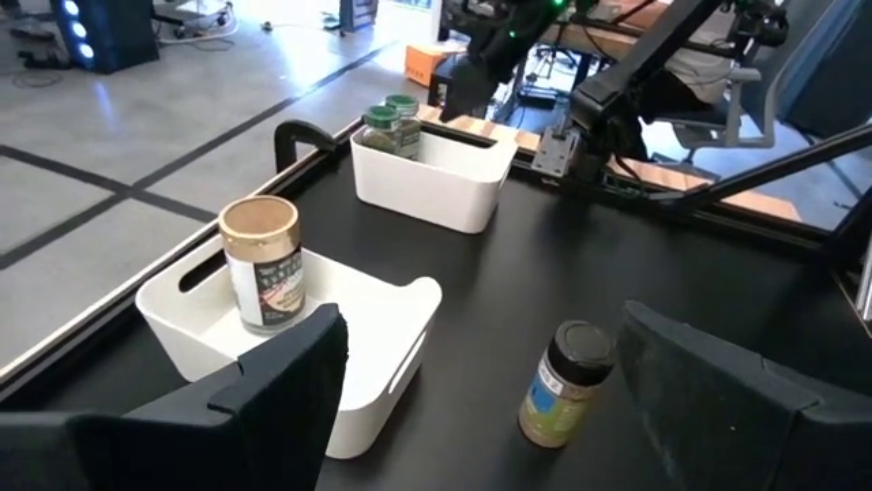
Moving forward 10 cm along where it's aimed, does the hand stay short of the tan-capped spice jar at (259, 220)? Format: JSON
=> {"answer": true}
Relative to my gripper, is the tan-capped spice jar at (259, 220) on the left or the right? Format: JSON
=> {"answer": "left"}
